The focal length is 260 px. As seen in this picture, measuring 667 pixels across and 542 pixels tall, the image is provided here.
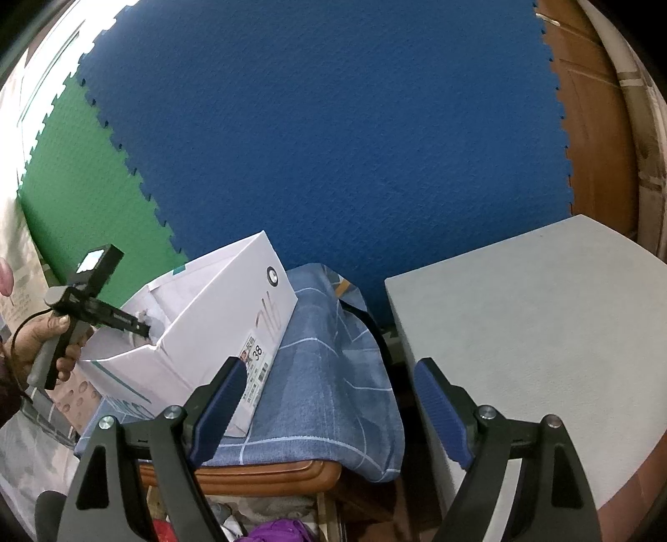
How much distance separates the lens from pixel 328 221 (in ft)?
1.56

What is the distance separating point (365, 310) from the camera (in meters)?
0.51

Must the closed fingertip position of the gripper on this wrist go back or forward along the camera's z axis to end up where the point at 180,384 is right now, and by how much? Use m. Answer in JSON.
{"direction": "forward", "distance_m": 0.026}

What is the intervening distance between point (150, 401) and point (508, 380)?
0.33 m

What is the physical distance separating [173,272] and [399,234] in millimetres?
427

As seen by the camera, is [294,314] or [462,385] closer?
[462,385]

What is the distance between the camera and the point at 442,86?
0.32m

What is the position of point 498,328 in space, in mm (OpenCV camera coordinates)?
(182, 44, 224)

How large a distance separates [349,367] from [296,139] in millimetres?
386

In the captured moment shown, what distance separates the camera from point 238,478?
15.7 centimetres

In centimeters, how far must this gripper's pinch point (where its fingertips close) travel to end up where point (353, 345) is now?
28.3

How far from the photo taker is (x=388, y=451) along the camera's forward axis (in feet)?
0.82

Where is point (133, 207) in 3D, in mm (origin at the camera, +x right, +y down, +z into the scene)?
(-464, -191, 455)

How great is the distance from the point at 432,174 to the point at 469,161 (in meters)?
0.09

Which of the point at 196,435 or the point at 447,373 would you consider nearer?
the point at 196,435

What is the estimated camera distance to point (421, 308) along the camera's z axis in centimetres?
30.8

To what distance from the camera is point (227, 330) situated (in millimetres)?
215

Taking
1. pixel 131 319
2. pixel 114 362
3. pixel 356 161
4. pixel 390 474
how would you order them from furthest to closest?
pixel 356 161, pixel 131 319, pixel 390 474, pixel 114 362

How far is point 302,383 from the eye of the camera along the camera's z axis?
22.9 centimetres

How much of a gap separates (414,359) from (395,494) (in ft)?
1.44

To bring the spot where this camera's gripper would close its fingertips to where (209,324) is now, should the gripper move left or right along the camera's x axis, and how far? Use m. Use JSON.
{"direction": "left", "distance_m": 0.100}

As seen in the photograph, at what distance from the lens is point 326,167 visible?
0.42 metres

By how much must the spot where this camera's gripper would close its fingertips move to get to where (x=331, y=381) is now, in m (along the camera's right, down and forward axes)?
(0.002, 0.056, 0.108)

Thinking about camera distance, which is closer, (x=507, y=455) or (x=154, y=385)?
(x=507, y=455)

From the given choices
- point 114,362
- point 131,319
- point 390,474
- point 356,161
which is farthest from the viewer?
point 356,161

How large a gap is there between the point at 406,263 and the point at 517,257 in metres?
0.24

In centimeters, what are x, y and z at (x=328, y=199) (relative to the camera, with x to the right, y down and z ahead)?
(0.2, -16.2, 45.4)
